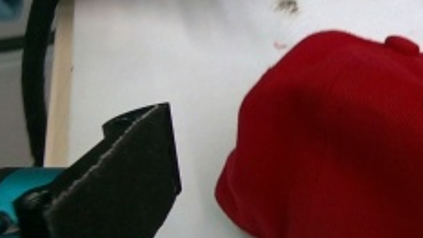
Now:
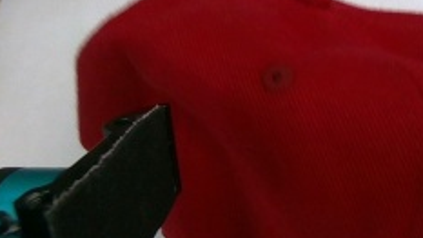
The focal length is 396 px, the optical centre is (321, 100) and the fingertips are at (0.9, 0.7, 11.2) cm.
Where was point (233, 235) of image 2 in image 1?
out of view
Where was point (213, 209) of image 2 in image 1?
[362, 229]
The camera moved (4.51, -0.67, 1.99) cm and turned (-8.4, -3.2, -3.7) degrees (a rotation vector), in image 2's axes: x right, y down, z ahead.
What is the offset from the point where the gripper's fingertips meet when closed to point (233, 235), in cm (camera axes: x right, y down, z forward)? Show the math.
In image 1: out of view, so can't triangulate
Estimated depth ≈ 10.7 cm
Right of the camera = (x − centre x) × depth / focal length = (233 − 321) × 10.7 / 396 = -2.4 cm
Down from the camera = (y − centre y) × depth / focal length = (235 − 100) × 10.7 / 396 = 3.6 cm
Offset = (right, down, depth) − fingertips = (-2.4, 3.6, 10.7) − (0.9, 0.7, 11.2) = (-3.3, 2.9, -0.5) cm
Between the fingers? no
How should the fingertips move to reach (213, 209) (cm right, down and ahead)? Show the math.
In image 1: (362, 229)
Lens distortion: small
With the camera's turn undone = (362, 229) rotated by (8.4, 3.2, 3.7) degrees = (376, 171)
Parallax in x = 376 − 213 = 163 px
Pixels from centre = 376 − 321 = 55 px
Depth = (focal length × move right − pixels from centre × move ahead) / parallax = (396 × 4.51 − 55 × 1.99) / 163 = (1785.96 − 109.45) / 163 = 1676.51 / 163 = 10.3 cm
Right of the camera = (x − centre x) × depth / focal length = (213 − 321) × 10.3 / 396 = -2.8 cm
Down from the camera = (y − centre y) × depth / focal length = (209 − 100) × 10.3 / 396 = 2.8 cm
Offset = (right, down, depth) − fingertips = (-2.8, 2.8, 10.3) − (0.9, 0.7, 11.2) = (-3.7, 2.1, -0.9) cm
Between the fingers? no
